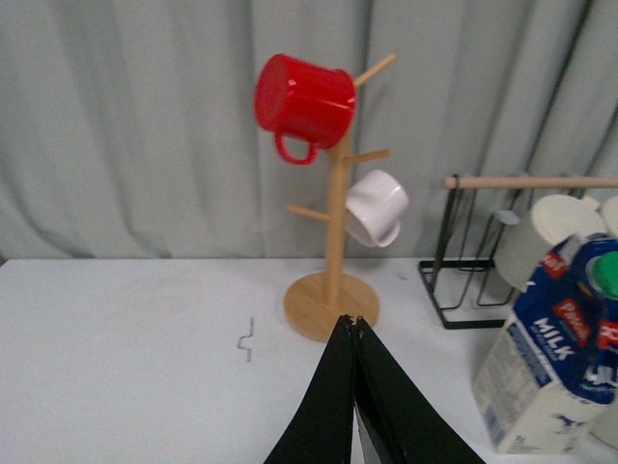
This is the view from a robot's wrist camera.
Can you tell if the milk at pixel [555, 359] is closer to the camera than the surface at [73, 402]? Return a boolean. True
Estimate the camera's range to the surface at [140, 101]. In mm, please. 431 millimeters from the camera.
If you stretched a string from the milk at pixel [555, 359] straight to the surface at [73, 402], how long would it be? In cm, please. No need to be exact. Around 45 centimeters, point to point.
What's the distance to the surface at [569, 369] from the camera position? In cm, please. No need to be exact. 29 centimeters from the camera.
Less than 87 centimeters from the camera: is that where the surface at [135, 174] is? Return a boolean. True
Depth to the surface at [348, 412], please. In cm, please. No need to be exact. I'd estimate 7 centimeters.
